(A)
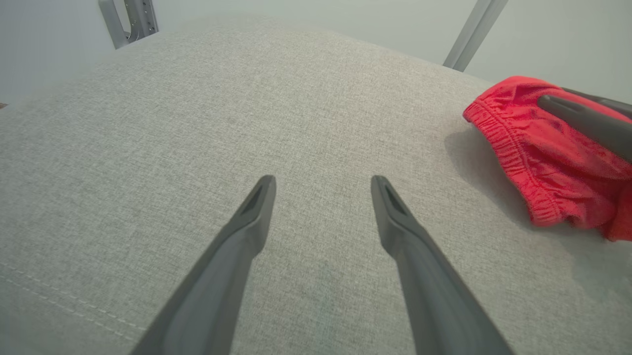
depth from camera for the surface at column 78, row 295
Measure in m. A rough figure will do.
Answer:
0.13 meters
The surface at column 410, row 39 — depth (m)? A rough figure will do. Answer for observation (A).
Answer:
0.67 meters
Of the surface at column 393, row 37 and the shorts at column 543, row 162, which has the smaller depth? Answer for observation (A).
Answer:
The shorts at column 543, row 162
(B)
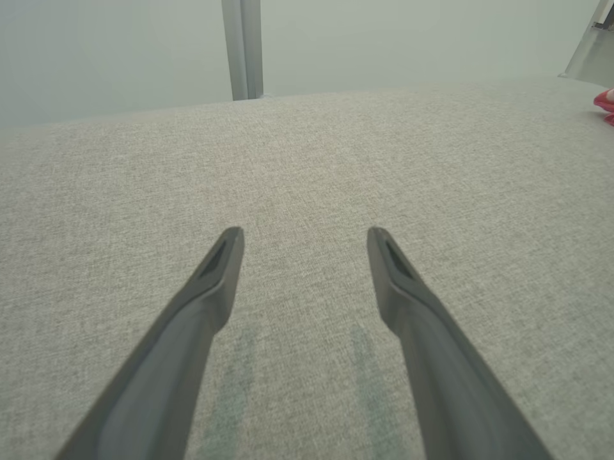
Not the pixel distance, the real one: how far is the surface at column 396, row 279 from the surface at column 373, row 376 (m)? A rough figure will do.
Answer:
0.06 meters
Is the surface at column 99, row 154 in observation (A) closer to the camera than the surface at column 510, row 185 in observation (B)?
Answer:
Yes
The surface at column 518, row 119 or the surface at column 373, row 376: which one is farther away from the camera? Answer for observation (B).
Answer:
The surface at column 518, row 119
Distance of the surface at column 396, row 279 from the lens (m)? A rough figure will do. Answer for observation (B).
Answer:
0.08 meters
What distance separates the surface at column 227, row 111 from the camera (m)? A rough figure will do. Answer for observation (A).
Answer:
0.21 meters
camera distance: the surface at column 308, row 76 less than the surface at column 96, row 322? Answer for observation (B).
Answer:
No
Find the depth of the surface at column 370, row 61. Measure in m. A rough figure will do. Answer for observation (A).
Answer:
0.33 meters
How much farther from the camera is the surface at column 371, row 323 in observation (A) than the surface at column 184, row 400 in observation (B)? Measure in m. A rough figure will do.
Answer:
0.07 meters
